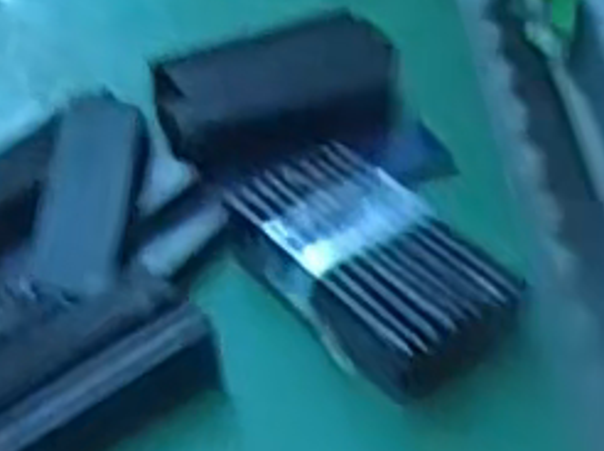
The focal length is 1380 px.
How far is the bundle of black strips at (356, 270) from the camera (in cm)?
51.0
